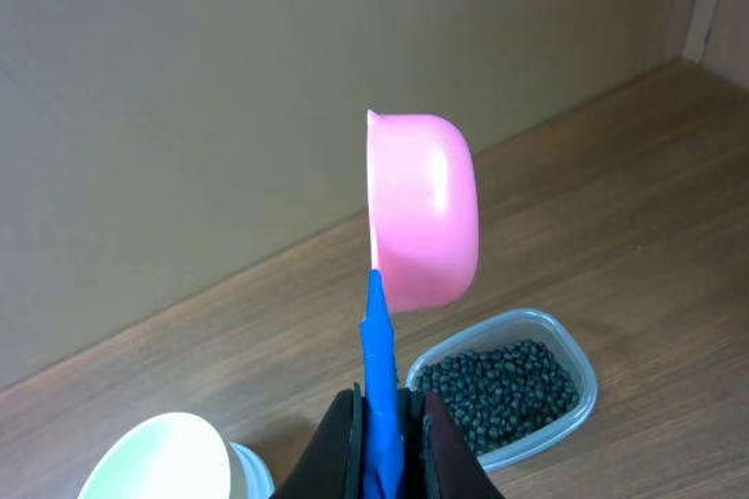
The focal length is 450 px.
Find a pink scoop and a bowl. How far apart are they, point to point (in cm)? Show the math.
Pink scoop: at (419, 167), depth ≈ 13.3 cm
Bowl: at (522, 325), depth ≈ 43.5 cm
Offset across the image ≈ 15.3 cm
Depth offset = 43.5 - 13.3 = 30.2 cm
Straight-line distance = √(offset across the image² + depth offset²) = √(15.3² + 30.2²) = 33.9 cm
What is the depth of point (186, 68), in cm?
46.6
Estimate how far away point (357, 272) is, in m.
0.617
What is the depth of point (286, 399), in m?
0.534
